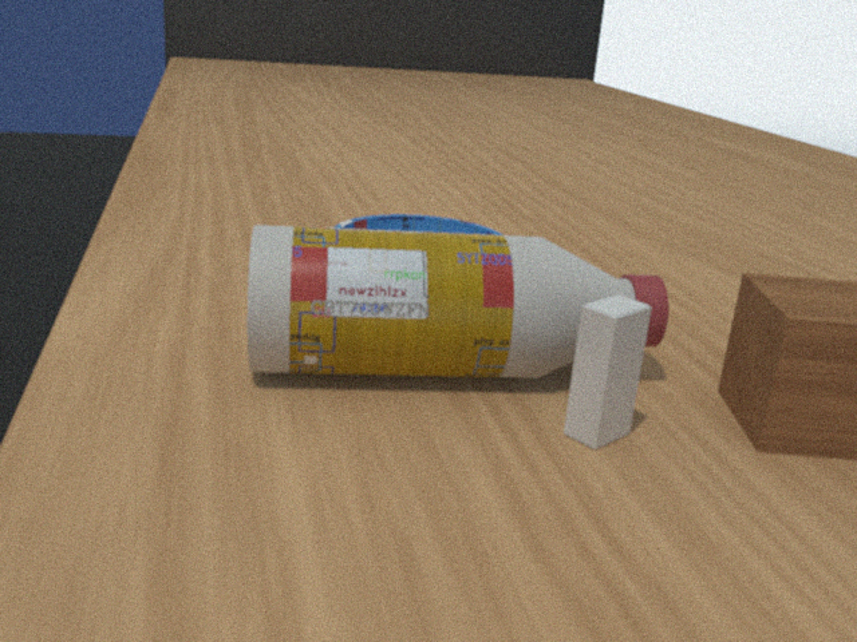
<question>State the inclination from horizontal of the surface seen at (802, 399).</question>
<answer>90 deg</answer>
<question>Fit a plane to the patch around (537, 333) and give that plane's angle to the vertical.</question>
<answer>0 deg</answer>
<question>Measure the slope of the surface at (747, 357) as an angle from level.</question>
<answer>90 deg</answer>
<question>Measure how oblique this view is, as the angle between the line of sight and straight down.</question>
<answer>69 deg</answer>
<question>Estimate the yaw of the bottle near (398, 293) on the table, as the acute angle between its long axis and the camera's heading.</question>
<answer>82 deg</answer>
